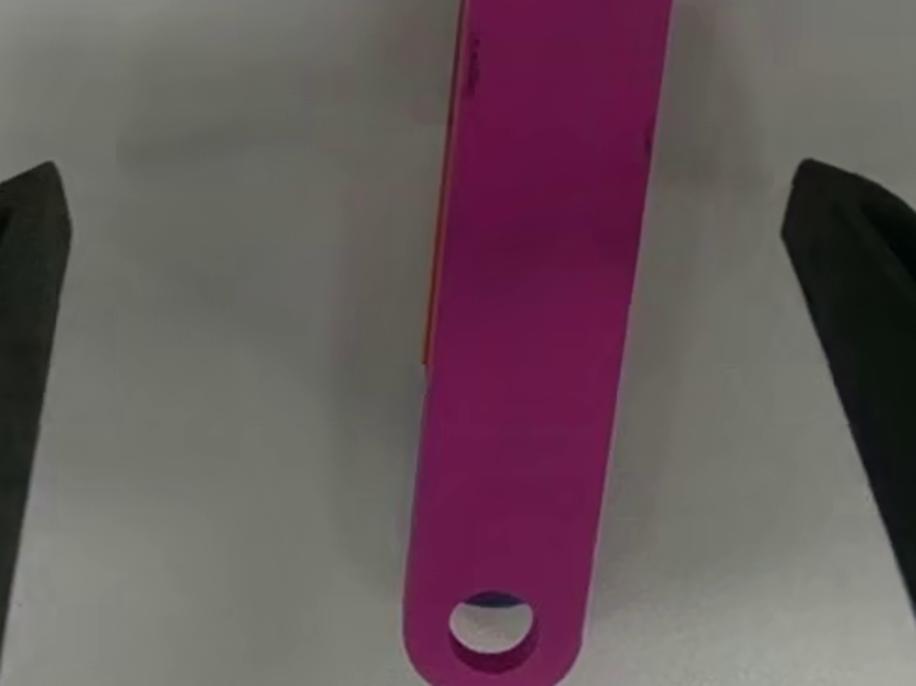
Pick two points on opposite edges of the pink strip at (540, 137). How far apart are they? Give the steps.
Physical span ≈ 2.0 cm
Edge pixels: (451, 127), (651, 150)
Apparent span = √((651 - 451)² + (150 - 127)²) = 201 px
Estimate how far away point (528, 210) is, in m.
0.12
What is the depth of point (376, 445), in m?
0.14
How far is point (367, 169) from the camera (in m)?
0.14
